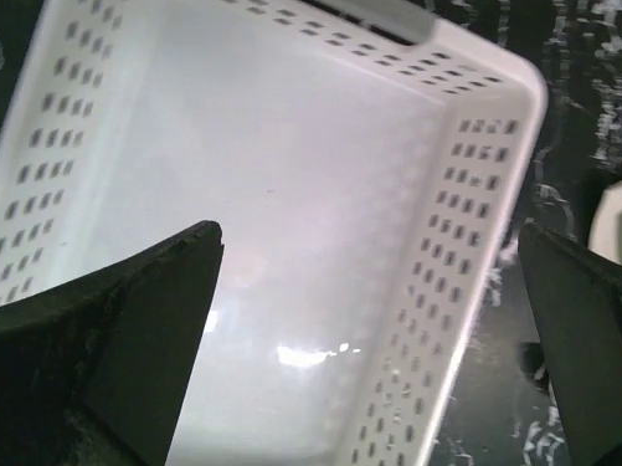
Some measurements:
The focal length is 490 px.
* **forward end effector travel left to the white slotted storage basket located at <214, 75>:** 13.1 centimetres
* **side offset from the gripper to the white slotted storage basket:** 8.7 centimetres to the left
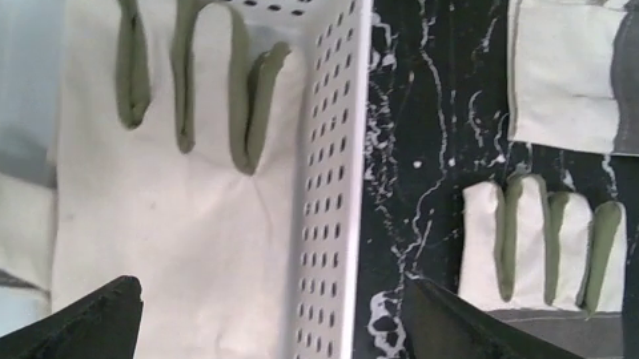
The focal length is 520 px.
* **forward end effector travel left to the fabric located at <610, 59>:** 26.8 centimetres
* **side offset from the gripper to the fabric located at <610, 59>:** 25.2 centimetres to the right
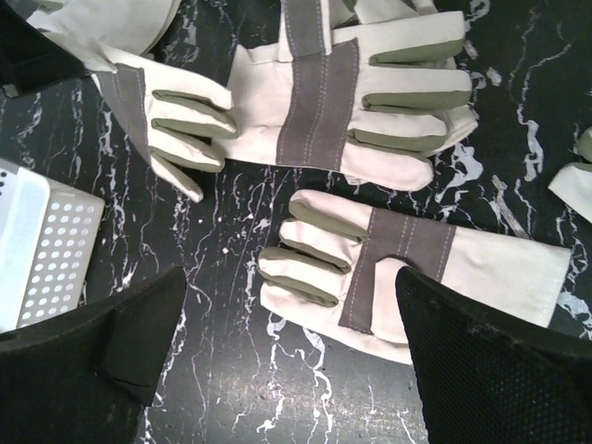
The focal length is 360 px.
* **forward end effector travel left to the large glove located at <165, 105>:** 25.3 centimetres
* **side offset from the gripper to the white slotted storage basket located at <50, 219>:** 28.1 centimetres to the left
